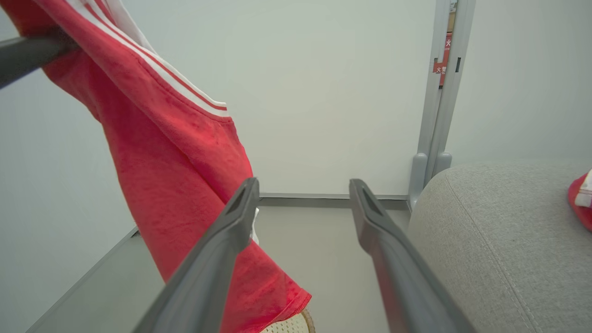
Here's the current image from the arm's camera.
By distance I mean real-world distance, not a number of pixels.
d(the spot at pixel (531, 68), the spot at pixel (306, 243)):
75.3 centimeters
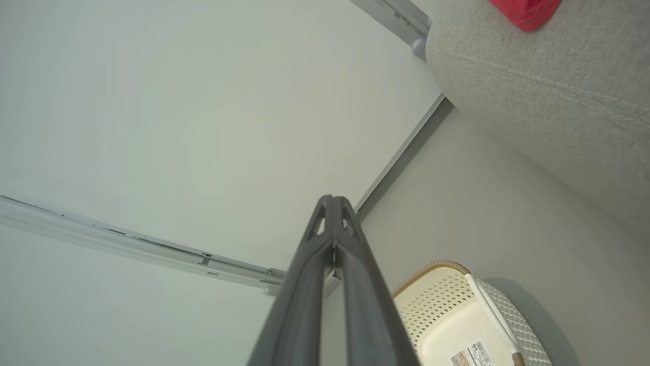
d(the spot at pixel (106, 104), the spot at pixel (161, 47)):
23.0 centimeters
